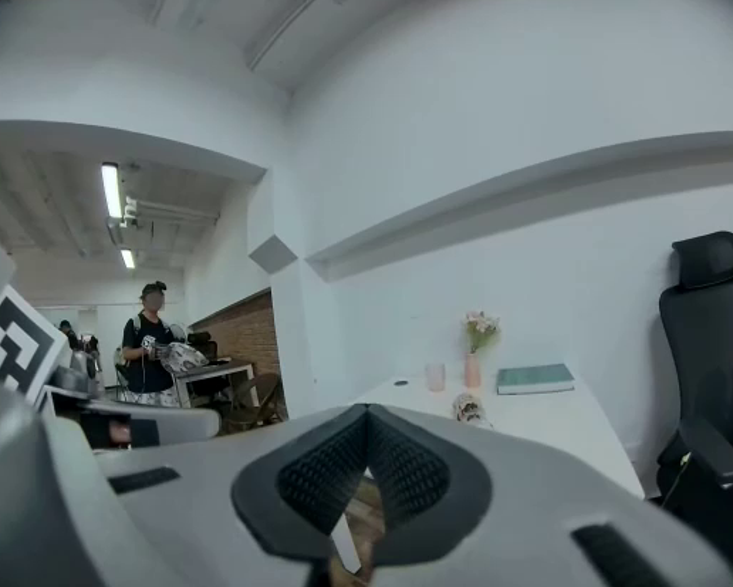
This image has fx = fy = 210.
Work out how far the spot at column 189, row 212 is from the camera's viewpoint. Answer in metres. Somewhere near 2.55m.
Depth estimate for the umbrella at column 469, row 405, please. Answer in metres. I'd estimate 0.47m.
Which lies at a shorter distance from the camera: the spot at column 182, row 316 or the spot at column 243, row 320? The closer one is the spot at column 243, row 320.
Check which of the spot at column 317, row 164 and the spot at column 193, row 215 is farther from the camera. Probably the spot at column 193, row 215.
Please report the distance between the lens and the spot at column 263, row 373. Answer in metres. 2.05m or so.
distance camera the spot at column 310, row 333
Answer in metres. Estimated at 1.22m.
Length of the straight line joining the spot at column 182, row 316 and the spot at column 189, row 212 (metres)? Estimated: 3.68m.
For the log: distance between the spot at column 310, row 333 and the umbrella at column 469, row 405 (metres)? About 0.96m.
